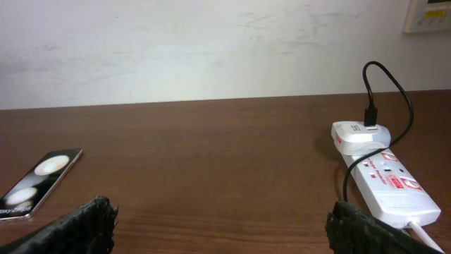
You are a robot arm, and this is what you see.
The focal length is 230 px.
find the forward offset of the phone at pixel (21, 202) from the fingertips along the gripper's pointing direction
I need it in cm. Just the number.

19.0

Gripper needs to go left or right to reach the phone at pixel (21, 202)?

left

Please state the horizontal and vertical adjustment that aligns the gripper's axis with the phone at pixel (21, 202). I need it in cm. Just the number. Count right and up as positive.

(-30.7, -17.6)

